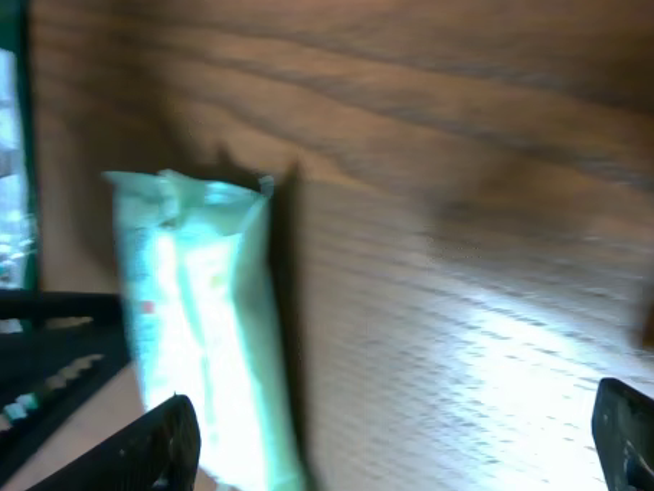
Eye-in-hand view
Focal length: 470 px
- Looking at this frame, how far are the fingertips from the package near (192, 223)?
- 98 mm
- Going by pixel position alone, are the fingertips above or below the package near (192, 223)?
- below
